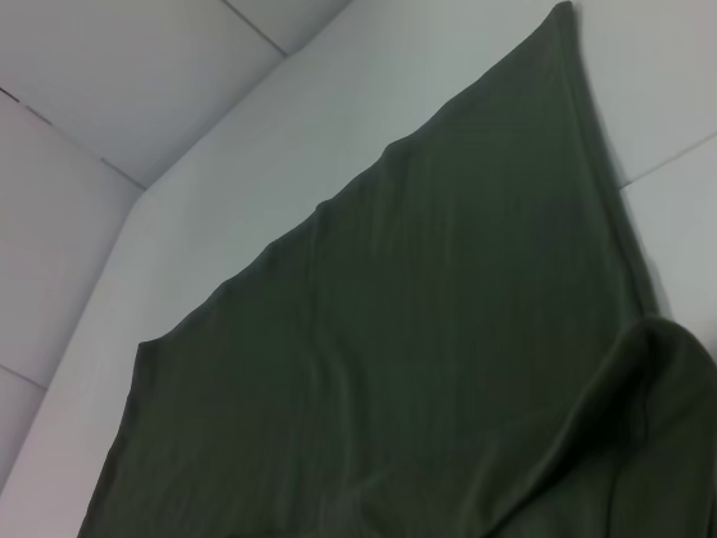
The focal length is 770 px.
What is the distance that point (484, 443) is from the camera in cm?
34.9

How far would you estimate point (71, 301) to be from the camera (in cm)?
114.2

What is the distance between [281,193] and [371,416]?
1.249 ft

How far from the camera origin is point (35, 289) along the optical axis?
3.647 feet

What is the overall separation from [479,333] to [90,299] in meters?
0.878

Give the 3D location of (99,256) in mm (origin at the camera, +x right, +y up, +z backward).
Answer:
(-397, 20, -1208)

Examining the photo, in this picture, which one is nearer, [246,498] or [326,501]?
[326,501]

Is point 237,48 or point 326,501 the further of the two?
point 237,48

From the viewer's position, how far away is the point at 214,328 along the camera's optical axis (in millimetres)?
696

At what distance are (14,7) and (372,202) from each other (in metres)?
0.755

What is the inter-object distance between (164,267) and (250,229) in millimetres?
213

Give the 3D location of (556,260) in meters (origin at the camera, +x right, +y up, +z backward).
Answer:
(0.097, 0.004, -0.382)

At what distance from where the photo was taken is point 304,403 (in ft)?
1.631

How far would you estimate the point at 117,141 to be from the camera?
1.244 meters

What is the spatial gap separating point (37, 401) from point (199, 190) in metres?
0.351

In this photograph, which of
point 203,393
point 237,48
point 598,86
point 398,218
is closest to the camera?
point 598,86

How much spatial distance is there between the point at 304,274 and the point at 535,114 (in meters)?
0.225

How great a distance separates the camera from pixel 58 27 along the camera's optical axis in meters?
1.094

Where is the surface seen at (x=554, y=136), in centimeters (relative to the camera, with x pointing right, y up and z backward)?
(11.3, 7.6, -44.6)

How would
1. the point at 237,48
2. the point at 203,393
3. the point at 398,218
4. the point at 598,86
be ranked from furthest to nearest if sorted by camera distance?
the point at 237,48 → the point at 203,393 → the point at 398,218 → the point at 598,86

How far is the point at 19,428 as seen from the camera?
3.333ft

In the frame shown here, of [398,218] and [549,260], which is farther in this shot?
[398,218]

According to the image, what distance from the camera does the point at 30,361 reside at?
1063 millimetres
